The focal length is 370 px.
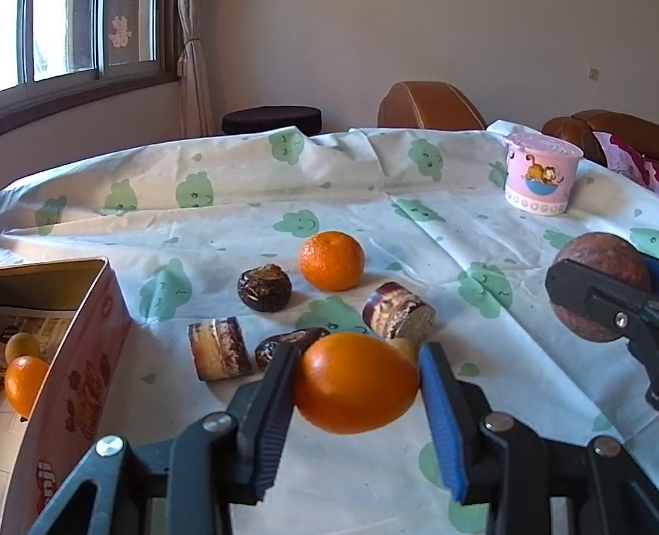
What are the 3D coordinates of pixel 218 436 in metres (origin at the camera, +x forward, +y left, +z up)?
(0.073, 0.025, -0.037)

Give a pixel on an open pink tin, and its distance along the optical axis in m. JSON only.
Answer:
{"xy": [66, 389], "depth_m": 0.135}

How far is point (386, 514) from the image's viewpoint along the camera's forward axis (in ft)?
0.415

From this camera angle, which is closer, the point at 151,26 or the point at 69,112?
the point at 69,112

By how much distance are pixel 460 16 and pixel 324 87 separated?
1.066 metres

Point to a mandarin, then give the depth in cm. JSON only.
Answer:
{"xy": [331, 260], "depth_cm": 25.1}

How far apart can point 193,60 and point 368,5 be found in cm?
117.8

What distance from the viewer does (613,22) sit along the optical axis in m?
1.698

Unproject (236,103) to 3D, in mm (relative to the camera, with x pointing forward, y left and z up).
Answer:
(2358, 666, 1143)

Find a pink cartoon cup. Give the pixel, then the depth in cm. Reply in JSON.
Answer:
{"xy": [541, 178], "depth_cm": 36.9}

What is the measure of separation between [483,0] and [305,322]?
263.3cm

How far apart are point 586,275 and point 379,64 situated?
2474 millimetres

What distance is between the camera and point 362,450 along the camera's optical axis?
15.5cm

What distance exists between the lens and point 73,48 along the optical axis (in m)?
1.174

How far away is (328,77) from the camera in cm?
224.4

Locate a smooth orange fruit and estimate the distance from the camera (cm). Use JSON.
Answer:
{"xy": [354, 382], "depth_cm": 10.0}

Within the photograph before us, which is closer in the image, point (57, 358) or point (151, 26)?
point (57, 358)

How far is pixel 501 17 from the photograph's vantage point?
1882 mm

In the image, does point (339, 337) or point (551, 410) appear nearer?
point (339, 337)

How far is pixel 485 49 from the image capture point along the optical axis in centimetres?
202.7

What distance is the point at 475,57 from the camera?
206.6 centimetres
